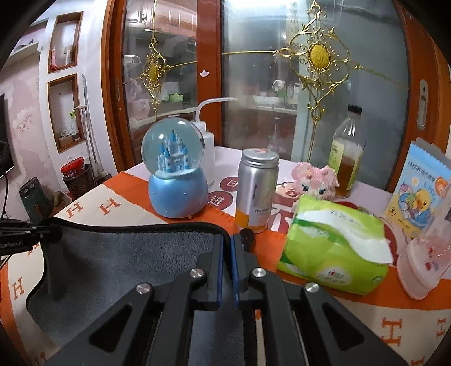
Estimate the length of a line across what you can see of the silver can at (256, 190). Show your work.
True span ~ 5.1 cm
Endpoints: (237, 188), (275, 192)
Span in the image = sqrt((275 - 237)**2 + (192 - 188)**2) = 38 px
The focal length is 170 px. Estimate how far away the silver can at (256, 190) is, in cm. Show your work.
Depth = focal length * true span / span in the image = 170 * 5.1 / 38 = 22.8 cm
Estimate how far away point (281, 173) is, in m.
0.415
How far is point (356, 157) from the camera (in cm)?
26.5
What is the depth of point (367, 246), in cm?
13.1
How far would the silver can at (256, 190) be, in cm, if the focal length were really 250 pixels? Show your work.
Depth = focal length * true span / span in the image = 250 * 5.1 / 38 = 33.6 cm
